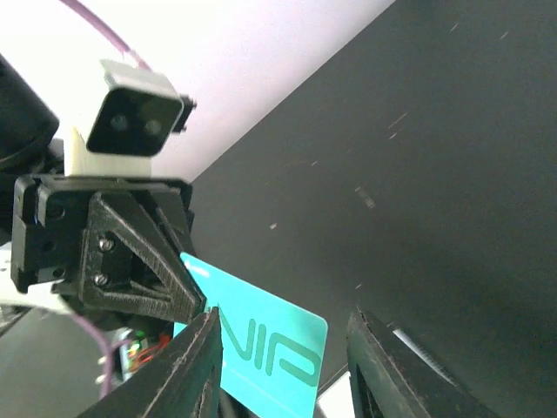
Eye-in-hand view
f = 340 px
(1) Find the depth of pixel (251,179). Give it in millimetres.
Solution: 561
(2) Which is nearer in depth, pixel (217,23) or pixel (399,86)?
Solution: pixel (399,86)
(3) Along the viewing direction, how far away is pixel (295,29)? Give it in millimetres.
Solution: 672
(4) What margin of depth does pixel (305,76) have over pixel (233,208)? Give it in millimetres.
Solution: 189
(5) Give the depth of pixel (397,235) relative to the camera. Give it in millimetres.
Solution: 363
